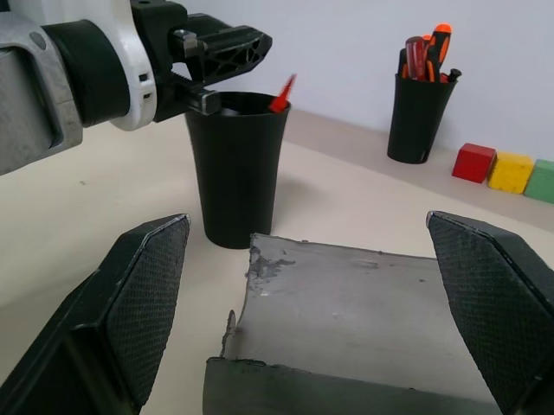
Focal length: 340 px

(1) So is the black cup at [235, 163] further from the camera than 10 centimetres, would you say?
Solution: yep
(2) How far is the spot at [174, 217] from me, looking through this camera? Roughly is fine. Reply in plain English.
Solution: 10 centimetres.
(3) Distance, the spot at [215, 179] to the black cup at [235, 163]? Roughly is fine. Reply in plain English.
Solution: Best guess: 2 centimetres.
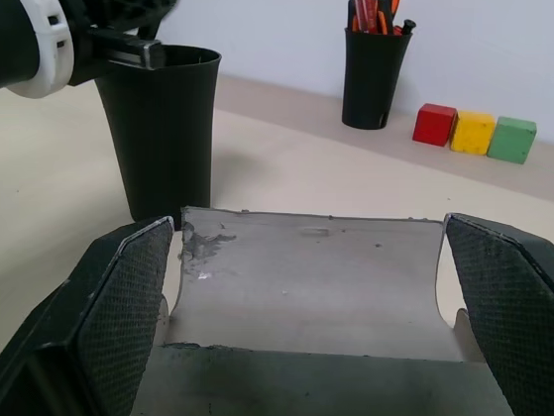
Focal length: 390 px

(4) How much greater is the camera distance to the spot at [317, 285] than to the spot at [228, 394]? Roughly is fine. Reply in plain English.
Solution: 7 centimetres, approximately.
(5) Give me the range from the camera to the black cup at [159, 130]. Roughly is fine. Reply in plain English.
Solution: Somewhere near 22 centimetres.
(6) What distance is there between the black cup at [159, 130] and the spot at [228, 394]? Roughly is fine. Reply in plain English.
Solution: About 15 centimetres.
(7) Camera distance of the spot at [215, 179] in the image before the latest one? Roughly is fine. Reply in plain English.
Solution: Somewhere near 25 centimetres.
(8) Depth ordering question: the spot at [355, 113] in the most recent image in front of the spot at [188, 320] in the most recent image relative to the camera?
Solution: nope
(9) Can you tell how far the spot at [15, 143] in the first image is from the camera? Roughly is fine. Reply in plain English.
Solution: Its depth is about 13 centimetres.
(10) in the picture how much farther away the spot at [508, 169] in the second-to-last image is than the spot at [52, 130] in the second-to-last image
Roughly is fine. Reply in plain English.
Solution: The spot at [508, 169] in the second-to-last image is farther by 27 centimetres.
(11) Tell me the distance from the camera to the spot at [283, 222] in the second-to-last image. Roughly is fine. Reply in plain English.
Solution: Approximately 32 centimetres.
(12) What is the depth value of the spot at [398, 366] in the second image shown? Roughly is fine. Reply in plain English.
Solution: It's roughly 14 centimetres from the lens.
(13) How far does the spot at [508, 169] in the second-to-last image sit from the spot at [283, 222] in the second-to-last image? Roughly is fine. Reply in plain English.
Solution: approx 30 centimetres
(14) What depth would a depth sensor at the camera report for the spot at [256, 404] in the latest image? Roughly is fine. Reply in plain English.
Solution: It's about 14 centimetres away.
